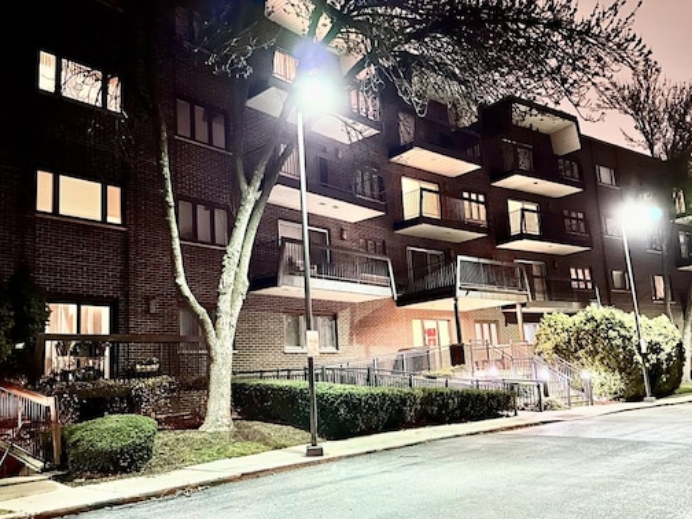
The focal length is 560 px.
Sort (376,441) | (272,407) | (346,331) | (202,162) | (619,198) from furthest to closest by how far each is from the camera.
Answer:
1. (619,198)
2. (346,331)
3. (202,162)
4. (272,407)
5. (376,441)

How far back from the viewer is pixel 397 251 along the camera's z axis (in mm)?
23964

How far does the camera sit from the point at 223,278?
40.9 ft

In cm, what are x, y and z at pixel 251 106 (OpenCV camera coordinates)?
(-334, -540, 2003)

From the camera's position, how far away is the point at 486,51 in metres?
13.3

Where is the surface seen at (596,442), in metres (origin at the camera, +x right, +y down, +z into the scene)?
(4.64, 3.40, 10.39)

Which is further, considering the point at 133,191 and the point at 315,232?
the point at 315,232

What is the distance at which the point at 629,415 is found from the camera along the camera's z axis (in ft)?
51.6

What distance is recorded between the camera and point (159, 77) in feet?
55.4

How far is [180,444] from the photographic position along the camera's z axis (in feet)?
34.7

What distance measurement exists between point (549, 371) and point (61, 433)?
15.8 m

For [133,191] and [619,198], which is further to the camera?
[619,198]

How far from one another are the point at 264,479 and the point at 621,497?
4.94 m

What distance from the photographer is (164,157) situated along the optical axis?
1203cm

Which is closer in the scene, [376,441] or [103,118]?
[376,441]

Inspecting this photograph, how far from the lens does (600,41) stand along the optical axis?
13.1m

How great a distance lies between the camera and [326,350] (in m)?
20.4

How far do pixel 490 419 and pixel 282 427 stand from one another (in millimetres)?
6039

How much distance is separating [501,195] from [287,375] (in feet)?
53.6

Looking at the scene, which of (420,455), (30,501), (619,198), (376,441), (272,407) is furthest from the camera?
(619,198)

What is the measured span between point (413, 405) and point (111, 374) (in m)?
7.74

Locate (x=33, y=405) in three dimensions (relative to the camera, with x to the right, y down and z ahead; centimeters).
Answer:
(-607, 284, 1060)

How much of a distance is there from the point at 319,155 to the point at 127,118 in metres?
7.93
